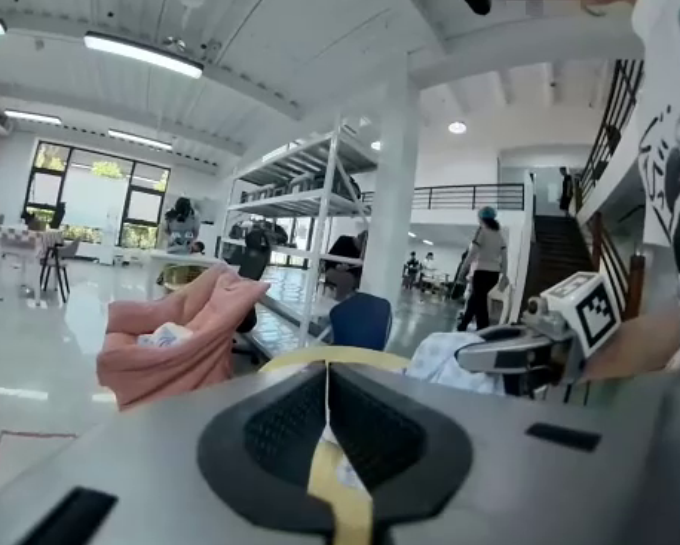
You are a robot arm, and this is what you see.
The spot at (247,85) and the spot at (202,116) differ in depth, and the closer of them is the spot at (247,85).
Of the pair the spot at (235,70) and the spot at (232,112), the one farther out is the spot at (232,112).
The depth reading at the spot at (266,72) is 1.82 metres.
